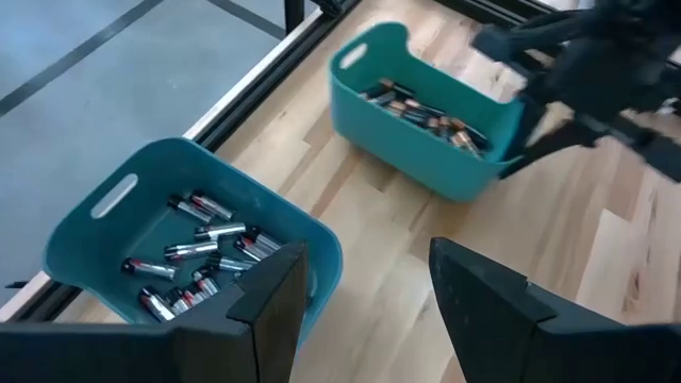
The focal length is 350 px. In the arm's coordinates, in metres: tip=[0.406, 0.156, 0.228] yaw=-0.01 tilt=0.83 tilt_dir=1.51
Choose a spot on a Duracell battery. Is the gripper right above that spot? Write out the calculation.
Duracell battery: pixel (178, 203)
Where the gripper would land: (341, 333)
Gap right in the image ≈ -0.166 m
Gap up in the image ≈ 0.118 m
Image right, in the arm's axes = (cos(yaw), sin(yaw)) = (cos(-0.01), sin(-0.01)) = (1.000, -0.010)
Image up, in the arm's axes = (-sin(yaw), cos(yaw)) = (0.010, 1.000)
Move = gap right × image right + gap up × image up = -0.166 × (1.000, -0.010) + 0.118 × (0.010, 1.000) = (-0.165, 0.120) m
New position = tip + move = (0.406, 0.156) + (-0.165, 0.120) = (0.241, 0.276) m
Length of the move = √((-0.165)² + 0.120²) = 0.204 m
Lined up (within 0.02 m)? 0.204 ≥ 0.02, so no
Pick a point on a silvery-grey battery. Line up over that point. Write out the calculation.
Silvery-grey battery: pixel (178, 251)
Where the gripper would land: (341, 333)
Gap right in the image ≈ -0.157 m
Gap up in the image ≈ 0.069 m
Image right, in the arm's axes = (cos(yaw), sin(yaw)) = (cos(-0.01), sin(-0.01)) = (1.000, -0.010)
Image up, in the arm's axes = (-sin(yaw), cos(yaw)) = (0.010, 1.000)
Move = gap right × image right + gap up × image up = -0.157 × (1.000, -0.010) + 0.069 × (0.010, 1.000) = (-0.156, 0.071) m
New position = tip + move = (0.406, 0.156) + (-0.156, 0.071) = (0.250, 0.227) m
Length of the move = √((-0.156)² + 0.071²) = 0.171 m
Already lined up (within 0.02 m)? 0.171 ≥ 0.02, so no
